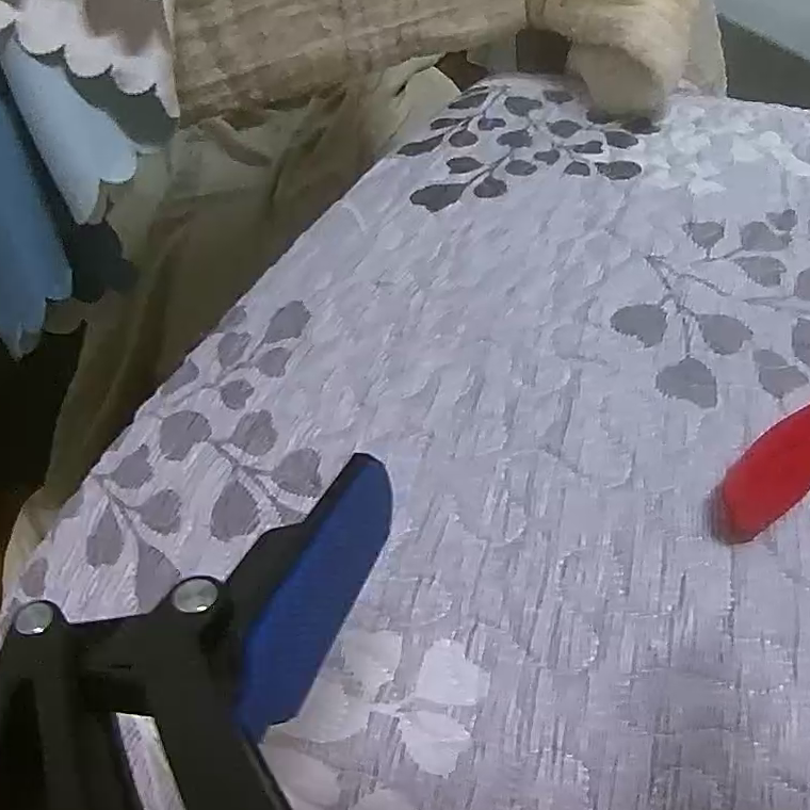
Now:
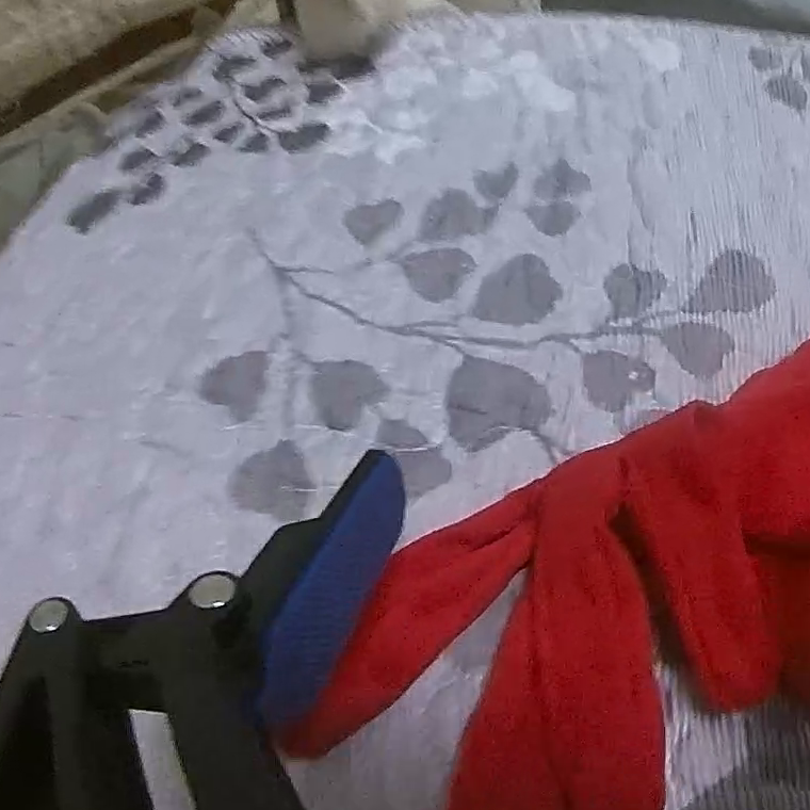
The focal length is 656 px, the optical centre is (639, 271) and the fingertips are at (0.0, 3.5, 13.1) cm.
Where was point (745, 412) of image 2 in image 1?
out of view
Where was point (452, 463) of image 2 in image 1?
[806, 374]
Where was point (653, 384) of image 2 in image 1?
out of view
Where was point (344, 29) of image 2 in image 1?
[637, 94]
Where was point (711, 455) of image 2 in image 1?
out of view
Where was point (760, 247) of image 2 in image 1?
out of view
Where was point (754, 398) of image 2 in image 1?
out of view
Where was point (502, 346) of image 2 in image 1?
out of view
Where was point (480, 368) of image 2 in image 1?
[809, 326]
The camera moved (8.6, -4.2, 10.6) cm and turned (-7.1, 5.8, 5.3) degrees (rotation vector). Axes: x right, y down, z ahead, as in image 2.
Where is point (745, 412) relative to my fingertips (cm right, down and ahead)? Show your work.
In image 1: out of view, so can't triangulate
Depth by eye ≈ 14.3 cm
Right of the camera ≈ 2.4 cm
Down from the camera ≈ 3.2 cm
From the fingertips = (right, down, depth) − fingertips = (2.4, 3.2, 14.3) − (0.0, 3.5, 13.1) = (2.4, -0.3, 1.2) cm
Between the fingers? maybe
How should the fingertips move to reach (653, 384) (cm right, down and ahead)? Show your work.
In image 1: out of view, so can't triangulate
Depth by eye ≈ 17.0 cm
Right of the camera = (x − centre x) × depth ÷ focal length = (653 − 639) × 17.0 ÷ 656 = 0.4 cm
Down from the camera = (y − centre y) × depth ÷ focal length = (384 − 271) × 17.0 ÷ 656 = 2.9 cm
From the fingertips = (right, down, depth) − fingertips = (0.4, 2.9, 17.0) − (0.0, 3.5, 13.1) = (0.4, -0.6, 3.9) cm
Between the fingers? no
